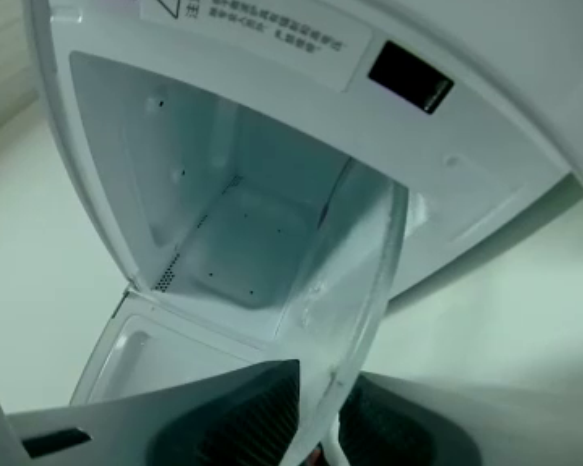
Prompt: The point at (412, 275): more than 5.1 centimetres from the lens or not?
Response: Yes

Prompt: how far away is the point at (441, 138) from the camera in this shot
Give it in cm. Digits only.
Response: 6.5

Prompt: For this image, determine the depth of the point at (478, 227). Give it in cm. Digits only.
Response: 8.3

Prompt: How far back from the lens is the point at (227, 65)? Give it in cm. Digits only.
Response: 7.0

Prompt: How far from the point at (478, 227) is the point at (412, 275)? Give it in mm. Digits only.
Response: 46

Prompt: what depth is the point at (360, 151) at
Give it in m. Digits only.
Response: 0.078

